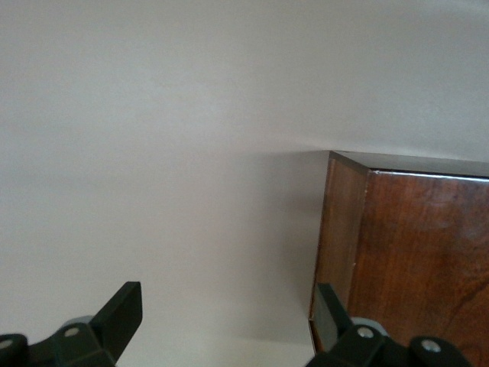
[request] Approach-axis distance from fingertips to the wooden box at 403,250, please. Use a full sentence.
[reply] The approach depth from the fingertips to the wooden box at 403,250 is about 0.172m.
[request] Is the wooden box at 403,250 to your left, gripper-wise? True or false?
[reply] false
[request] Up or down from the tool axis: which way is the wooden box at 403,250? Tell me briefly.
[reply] The gripper should go down.
